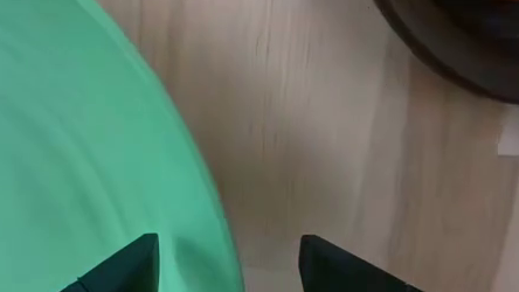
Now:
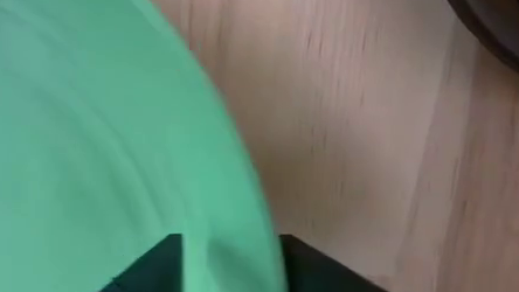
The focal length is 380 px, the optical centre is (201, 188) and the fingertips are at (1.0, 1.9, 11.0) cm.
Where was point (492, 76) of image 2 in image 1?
[424, 80]
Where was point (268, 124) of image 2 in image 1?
[220, 126]
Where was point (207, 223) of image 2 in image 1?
[169, 227]
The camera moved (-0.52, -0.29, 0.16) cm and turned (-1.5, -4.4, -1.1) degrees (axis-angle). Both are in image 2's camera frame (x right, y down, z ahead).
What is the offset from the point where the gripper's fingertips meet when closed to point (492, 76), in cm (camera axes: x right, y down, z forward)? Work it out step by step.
Same point in image 1: (424, 80)
Lens distortion: small, but the point shifts too little to triangulate reliably
Depth by eye ≈ 11.2 cm
Right of the camera ≈ 8.7 cm
Down from the camera ≈ -3.4 cm
From the fingertips = (right, down, depth) − fingertips = (8.7, -3.4, 11.2) − (1.0, 1.9, 11.0) = (7.7, -5.3, 0.2) cm
Between the fingers? no
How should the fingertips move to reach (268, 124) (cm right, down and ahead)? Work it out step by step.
Same point in image 1: (220, 126)
Lens distortion: small
Without the rotation = (220, 126) rotated by (1.5, 4.4, 1.1) degrees = (251, 116)
Parallax in x = 251 − 268 = -17 px
Pixels from centre = 251 − 201 = 50 px
Depth = (focal length × move right − pixels from centre × move ahead) ÷ parallax = (380 × (-0.52) − 50 × 0.16) ÷ (-17) = (-197.6 − 8) ÷ (-17) = -205.6 ÷ (-17) = 12.1 cm
Right of the camera = (x − centre x) × depth ÷ focal length = (268 − 201) × 12.1 ÷ 380 = 2.1 cm
Down from the camera = (y − centre y) × depth ÷ focal length = (124 − 188) × 12.1 ÷ 380 = -2.0 cm
From the fingertips = (right, down, depth) − fingertips = (2.1, -2.0, 12.1) − (1.0, 1.9, 11.0) = (1.1, -3.9, 1.1) cm
Between the fingers? no
